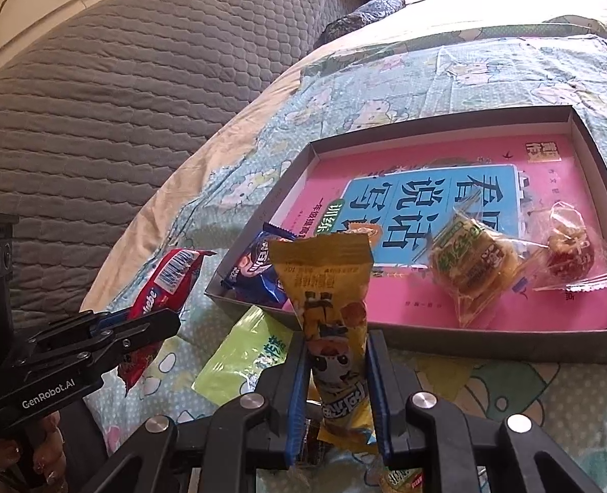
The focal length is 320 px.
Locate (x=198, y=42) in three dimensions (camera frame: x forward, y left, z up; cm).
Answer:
(73.3, 31.9, 58.6)

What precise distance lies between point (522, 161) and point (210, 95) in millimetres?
783

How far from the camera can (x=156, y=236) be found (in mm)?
491

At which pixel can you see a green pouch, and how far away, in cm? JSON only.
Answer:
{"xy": [244, 351], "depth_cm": 16.5}

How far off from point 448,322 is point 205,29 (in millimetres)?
985

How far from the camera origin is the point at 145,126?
64.0 cm

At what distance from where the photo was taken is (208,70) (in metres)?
0.760

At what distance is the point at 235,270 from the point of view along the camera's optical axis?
0.262 metres

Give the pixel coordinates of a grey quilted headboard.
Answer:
[87,106]

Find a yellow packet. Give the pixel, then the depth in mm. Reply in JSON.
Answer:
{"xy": [331, 305], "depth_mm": 94}

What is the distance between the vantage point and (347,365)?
96 millimetres

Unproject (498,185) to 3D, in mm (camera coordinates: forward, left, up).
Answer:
(212, -153, 51)

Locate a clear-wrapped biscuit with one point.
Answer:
(471, 260)

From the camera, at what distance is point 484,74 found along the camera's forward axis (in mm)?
347

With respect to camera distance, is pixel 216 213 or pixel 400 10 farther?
pixel 400 10

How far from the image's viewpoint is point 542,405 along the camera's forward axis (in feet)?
0.347

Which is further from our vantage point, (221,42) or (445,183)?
(221,42)

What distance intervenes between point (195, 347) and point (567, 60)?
599 millimetres

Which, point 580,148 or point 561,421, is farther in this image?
point 580,148

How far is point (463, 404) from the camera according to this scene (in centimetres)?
13.0

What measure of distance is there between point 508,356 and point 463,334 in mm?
32
